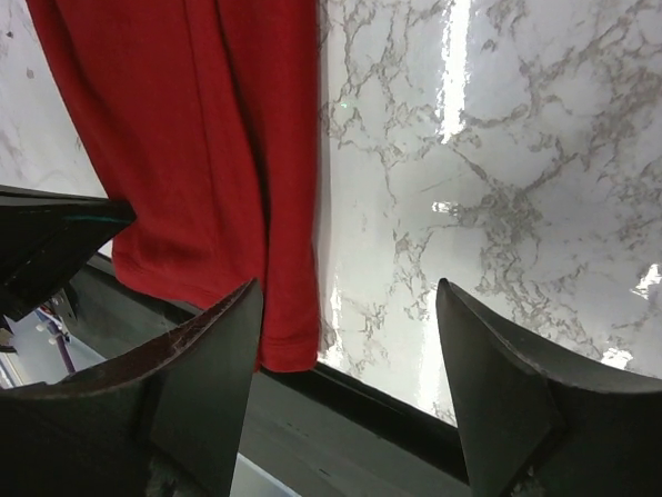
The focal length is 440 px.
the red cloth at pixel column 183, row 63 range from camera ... 19.1 centimetres
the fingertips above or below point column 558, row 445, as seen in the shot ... above
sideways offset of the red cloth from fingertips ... left: 7.3 centimetres
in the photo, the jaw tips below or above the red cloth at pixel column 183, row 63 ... below
